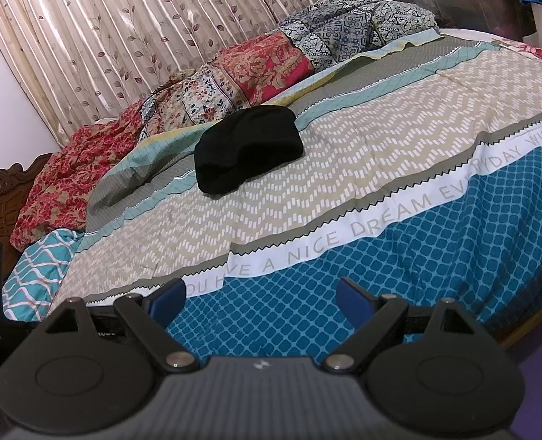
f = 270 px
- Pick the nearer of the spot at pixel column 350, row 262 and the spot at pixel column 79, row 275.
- The spot at pixel column 350, row 262.
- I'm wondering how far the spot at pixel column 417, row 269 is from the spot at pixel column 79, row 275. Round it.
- Approximately 75 cm.
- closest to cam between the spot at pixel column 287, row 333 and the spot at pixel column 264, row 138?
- The spot at pixel column 287, row 333.
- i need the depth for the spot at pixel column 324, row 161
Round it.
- Approximately 39 cm.
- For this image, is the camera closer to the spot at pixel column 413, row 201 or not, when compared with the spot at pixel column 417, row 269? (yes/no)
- No.
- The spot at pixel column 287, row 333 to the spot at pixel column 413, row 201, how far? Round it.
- Approximately 18 cm.
